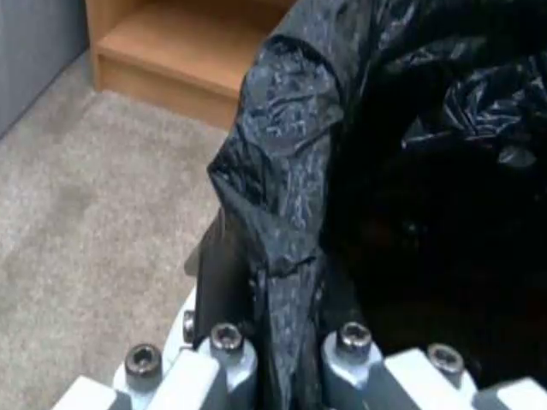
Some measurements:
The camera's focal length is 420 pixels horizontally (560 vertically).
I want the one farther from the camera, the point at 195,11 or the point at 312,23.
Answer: The point at 195,11.
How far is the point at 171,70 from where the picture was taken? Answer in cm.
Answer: 68.7 cm.
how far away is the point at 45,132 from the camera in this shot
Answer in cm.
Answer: 63.2 cm.
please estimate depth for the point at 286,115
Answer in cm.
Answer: 12.4 cm.
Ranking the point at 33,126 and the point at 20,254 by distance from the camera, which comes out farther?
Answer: The point at 33,126.
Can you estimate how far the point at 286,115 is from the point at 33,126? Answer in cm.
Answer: 64.6 cm.
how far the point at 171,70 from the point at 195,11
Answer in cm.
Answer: 18.0 cm.
